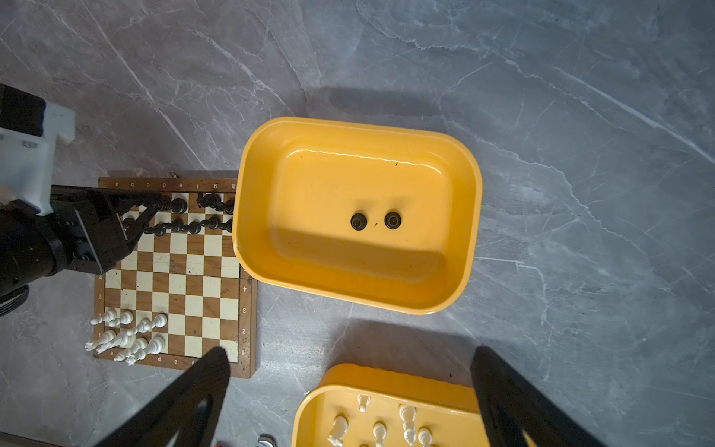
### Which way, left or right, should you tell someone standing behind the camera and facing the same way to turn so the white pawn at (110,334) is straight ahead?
Left.

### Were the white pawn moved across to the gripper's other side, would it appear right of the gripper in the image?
Yes.

